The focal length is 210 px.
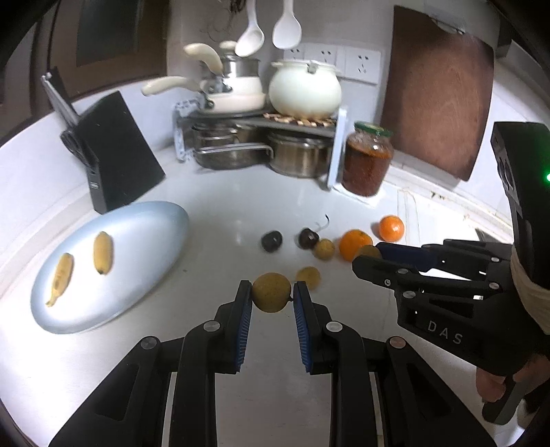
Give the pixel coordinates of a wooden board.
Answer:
(437, 102)

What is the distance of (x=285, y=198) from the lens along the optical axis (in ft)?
1.286

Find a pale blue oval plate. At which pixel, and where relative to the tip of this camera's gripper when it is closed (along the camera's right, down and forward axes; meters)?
(144, 224), offset (-0.216, -0.051, 0.180)

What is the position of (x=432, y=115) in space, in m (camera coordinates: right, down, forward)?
(0.362, -0.267, 0.318)

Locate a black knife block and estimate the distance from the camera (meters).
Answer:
(116,154), 0.292 meters

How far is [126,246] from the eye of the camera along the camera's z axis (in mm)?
271

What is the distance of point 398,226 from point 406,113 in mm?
291

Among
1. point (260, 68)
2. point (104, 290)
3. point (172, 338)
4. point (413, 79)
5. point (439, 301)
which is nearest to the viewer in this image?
point (439, 301)

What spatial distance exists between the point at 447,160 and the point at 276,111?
42.6 centimetres

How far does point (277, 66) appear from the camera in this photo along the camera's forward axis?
1.127 feet

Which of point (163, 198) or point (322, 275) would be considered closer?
point (322, 275)

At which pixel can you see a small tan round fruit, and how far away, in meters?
(271, 292), 0.109 meters

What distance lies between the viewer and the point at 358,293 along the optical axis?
0.237 metres

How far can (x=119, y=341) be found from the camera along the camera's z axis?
0.546 feet

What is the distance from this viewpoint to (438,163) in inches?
14.60

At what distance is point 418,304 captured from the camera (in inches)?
3.11

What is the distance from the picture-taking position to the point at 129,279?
0.228m

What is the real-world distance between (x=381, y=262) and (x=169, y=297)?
22.4cm

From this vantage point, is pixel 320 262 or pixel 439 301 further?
pixel 320 262

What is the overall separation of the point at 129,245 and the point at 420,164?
2.147 ft

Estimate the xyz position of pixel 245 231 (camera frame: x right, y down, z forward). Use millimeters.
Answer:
(-40, -2, 316)
